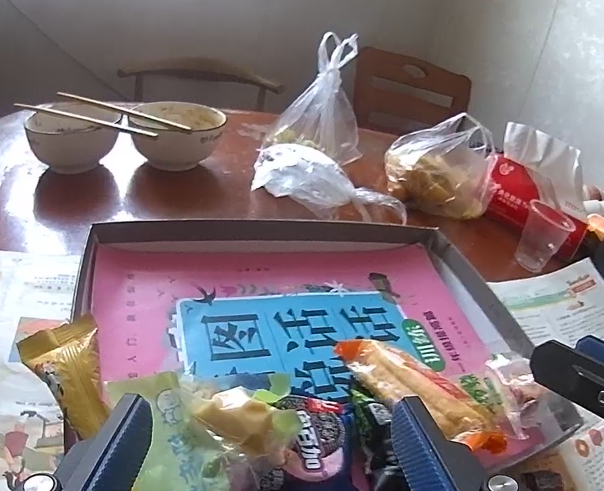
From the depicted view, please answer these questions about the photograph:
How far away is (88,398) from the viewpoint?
140 millimetres

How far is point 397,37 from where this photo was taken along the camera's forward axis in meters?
1.322

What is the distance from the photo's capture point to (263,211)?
42.5cm

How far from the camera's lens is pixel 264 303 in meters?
0.286

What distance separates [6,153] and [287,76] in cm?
102.8

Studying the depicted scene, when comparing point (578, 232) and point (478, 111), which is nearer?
point (578, 232)

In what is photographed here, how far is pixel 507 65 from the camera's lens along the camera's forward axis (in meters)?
1.089

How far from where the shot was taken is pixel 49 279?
0.267m

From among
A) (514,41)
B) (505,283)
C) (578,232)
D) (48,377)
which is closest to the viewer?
(48,377)

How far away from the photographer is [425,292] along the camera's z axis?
33.9 centimetres

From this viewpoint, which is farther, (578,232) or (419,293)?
(578,232)

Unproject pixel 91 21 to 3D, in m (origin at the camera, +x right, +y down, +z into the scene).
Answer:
(-0.605, -0.689, 0.993)

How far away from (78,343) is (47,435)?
0.246 ft

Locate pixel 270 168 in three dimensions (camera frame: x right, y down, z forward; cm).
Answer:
(-3.2, -8.1, 42.6)

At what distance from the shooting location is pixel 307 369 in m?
0.247

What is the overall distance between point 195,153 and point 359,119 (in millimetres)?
890

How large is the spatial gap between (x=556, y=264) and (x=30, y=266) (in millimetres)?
595

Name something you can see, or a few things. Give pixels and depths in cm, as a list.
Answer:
- wooden table [177,196]: 41.2 cm
- grey tray [258,233]: 32.6 cm
- snack packets [284,438]: 16.7 cm
